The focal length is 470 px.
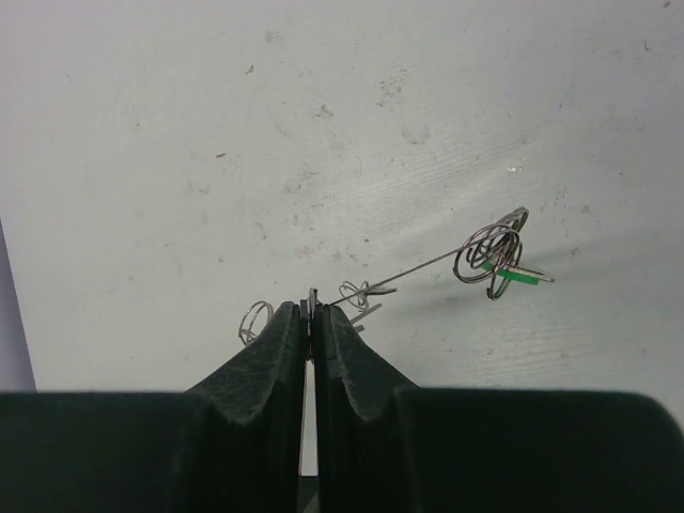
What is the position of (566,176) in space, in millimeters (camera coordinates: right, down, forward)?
(174, -62, 367)

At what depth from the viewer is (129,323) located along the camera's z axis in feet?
1.82

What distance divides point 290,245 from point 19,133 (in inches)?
17.34

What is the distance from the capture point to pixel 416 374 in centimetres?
42.5

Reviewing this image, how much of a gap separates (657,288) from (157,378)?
50.9 cm

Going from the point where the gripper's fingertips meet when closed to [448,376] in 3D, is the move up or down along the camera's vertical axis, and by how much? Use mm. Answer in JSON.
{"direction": "down", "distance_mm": 88}

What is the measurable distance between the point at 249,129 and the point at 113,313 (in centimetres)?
29.2

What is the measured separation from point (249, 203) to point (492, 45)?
0.871 ft

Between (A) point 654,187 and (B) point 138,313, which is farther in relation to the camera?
(B) point 138,313

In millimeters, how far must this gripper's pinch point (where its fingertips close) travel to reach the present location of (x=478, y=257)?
278

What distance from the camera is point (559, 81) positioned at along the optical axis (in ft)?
1.20

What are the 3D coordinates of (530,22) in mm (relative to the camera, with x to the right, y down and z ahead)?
(148, -183, 369)

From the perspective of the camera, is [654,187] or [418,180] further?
[418,180]

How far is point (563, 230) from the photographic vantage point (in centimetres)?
37.1

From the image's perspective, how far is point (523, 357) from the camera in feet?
1.28

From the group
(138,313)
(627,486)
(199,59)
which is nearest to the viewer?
(627,486)

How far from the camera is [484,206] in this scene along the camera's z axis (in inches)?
15.43

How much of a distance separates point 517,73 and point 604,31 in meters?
0.06

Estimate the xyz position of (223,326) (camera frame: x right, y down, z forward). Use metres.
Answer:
(-0.129, 0.076, 0.501)

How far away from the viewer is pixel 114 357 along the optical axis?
569 mm

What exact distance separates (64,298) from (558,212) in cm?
59.0

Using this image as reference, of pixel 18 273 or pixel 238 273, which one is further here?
pixel 18 273

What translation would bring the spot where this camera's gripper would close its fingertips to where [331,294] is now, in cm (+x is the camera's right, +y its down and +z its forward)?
(0.0, 1.9, 30.1)

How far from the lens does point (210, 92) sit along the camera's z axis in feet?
1.59

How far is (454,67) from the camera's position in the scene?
39.2 centimetres

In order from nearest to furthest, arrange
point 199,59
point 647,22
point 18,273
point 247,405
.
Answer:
point 247,405, point 647,22, point 199,59, point 18,273

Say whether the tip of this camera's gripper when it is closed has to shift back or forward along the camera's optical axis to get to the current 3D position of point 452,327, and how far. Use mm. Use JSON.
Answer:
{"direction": "forward", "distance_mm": 260}
